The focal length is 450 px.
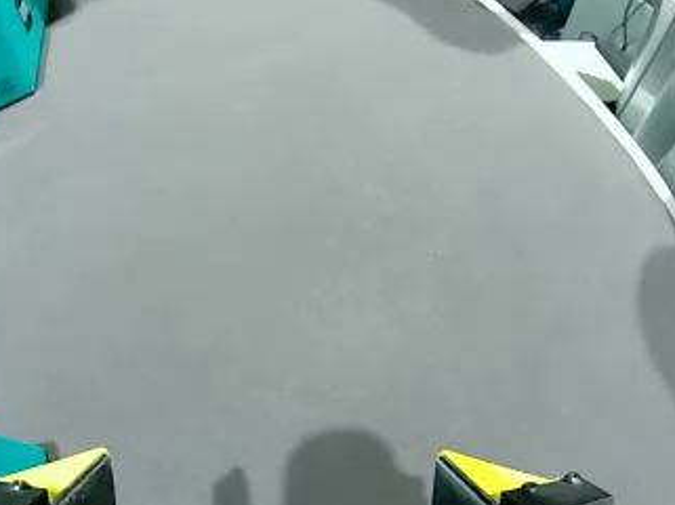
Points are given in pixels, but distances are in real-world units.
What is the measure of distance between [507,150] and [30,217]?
17.37 inches

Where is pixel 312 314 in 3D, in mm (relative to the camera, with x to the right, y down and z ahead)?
(-17, 42, 300)

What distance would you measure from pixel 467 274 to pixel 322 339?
0.121 m

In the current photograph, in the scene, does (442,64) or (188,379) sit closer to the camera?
(188,379)

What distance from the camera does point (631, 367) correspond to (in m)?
0.299

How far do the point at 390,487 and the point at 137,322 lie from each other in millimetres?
203

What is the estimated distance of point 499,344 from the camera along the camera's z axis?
30.0 cm

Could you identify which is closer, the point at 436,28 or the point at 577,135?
the point at 577,135

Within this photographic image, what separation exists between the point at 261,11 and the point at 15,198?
35.9 centimetres

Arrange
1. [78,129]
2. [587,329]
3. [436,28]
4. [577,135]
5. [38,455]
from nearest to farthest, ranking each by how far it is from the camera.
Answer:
[38,455] → [587,329] → [78,129] → [577,135] → [436,28]

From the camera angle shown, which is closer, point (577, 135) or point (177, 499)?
point (177, 499)

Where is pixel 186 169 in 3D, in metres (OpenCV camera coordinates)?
(-0.126, -0.072, 0.356)

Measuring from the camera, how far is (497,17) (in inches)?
21.37

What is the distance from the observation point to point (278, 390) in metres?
0.272

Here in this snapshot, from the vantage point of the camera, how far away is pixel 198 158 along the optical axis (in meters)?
0.363

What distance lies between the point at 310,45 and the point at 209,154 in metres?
0.190

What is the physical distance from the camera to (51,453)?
23.2 centimetres

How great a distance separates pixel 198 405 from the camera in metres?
0.262

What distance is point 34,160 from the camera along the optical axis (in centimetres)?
35.6

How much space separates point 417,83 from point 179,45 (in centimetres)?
26.7

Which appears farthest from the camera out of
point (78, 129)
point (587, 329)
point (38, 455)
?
point (78, 129)

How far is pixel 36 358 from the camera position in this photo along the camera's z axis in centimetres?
26.4

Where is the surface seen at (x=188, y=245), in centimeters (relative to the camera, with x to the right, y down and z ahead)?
(-11.1, -0.7, 32.0)
